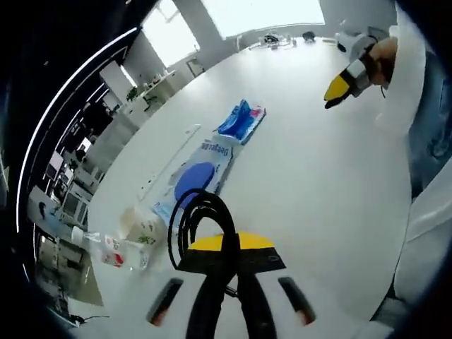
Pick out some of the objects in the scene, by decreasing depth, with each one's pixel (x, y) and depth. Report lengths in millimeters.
1. blue tissue pack: [244, 119], 366 mm
2. blue white wipes package: [207, 168], 314 mm
3. white paper cup: [137, 225], 216 mm

